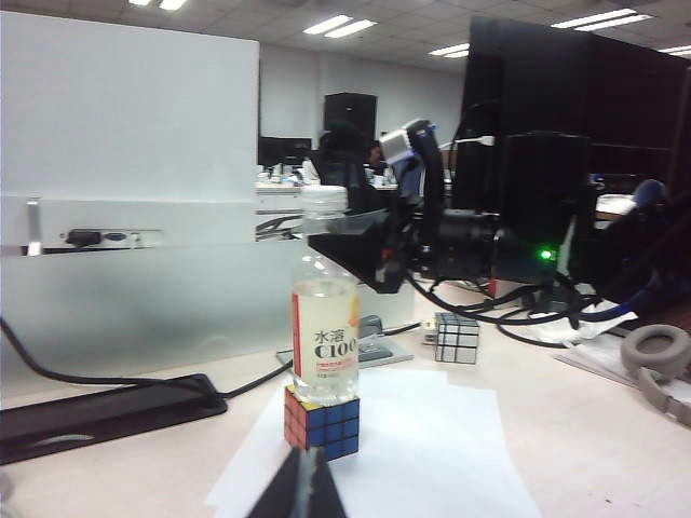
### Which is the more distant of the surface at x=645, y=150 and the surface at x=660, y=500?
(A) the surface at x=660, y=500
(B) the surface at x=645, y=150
(B)

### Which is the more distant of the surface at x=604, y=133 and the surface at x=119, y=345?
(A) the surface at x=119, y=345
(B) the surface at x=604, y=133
(B)

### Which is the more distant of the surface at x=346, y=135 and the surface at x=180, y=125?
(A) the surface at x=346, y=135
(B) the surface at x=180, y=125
(A)

